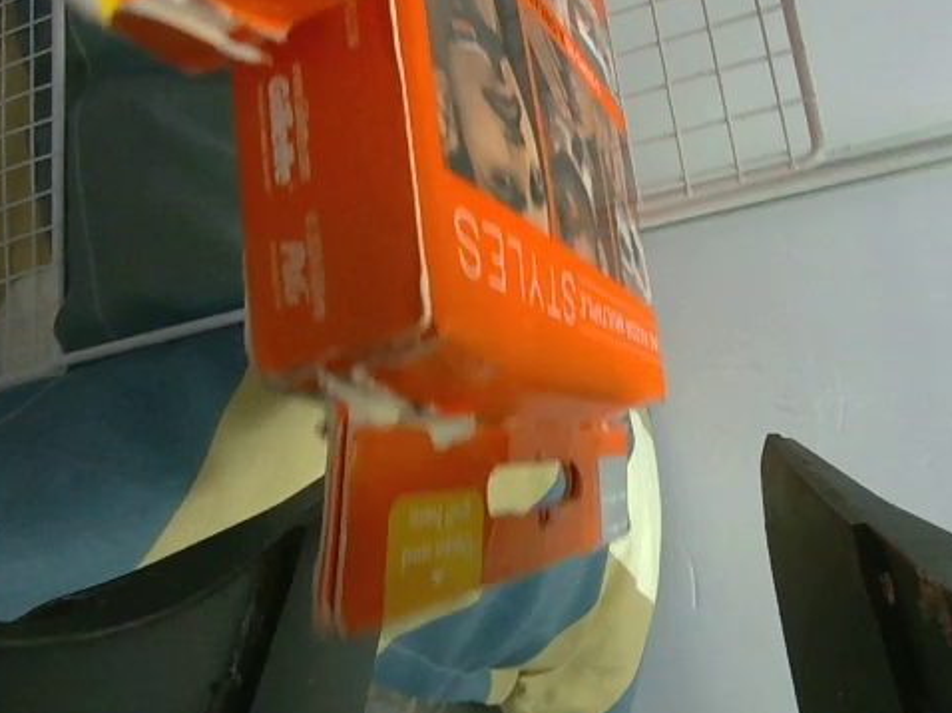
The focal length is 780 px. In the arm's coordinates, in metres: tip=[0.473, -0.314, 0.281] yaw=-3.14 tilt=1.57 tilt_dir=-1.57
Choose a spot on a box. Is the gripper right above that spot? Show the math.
Box: pixel (441, 196)
Going straight down, the gripper lands at: (580, 461)
Error right in the picture ≈ -0.074 m
Error up in the picture ≈ -0.015 m, ignoring height (the point only appears above the landing spot because of the viewpoint)
Picture right, in the arm's axes = (cos(yaw), sin(yaw)) = (cos(-3.14), sin(-3.14)) = (-1.000, -0.002)
Picture up, in the arm's axes = (-sin(yaw), cos(yaw)) = (0.002, -1.000)
Move = error right × picture right + error up × picture up = -0.074 × (-1.000, -0.002) + (-0.015) × (0.002, -1.000) = (0.074, 0.015) m
Goal = tip + move = (0.473, -0.314) + (0.074, 0.015) = (0.547, -0.299) m
Distance to move = √(0.074² + 0.015²) = 0.076 m
Lined up (within 0.02 m)? 0.076 ≥ 0.02, so no
